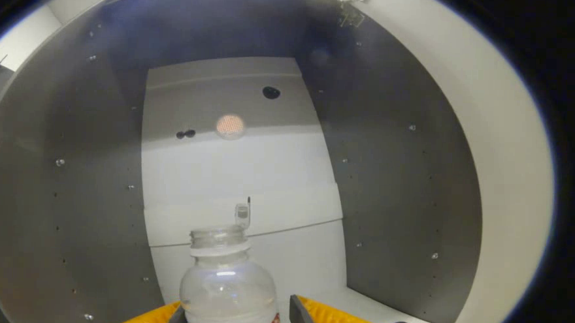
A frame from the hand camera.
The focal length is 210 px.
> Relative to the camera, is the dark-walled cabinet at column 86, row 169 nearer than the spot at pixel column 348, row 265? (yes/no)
Yes.
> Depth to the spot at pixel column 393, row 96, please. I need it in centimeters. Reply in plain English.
24.6 cm or so.
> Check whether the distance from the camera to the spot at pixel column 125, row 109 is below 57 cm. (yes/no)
Yes.
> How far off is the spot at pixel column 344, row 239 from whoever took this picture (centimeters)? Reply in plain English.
The camera is 40.9 cm from the spot at pixel column 344, row 239.
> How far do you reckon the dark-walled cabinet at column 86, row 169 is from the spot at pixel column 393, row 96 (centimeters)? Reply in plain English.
40.3 cm
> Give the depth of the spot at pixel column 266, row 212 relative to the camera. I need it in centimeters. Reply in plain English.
39.2 cm or so.
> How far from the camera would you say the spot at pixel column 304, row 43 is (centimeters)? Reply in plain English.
Maybe 44.5 cm.
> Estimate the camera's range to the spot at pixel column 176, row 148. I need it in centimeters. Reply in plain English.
Somewhere near 38.8 cm.
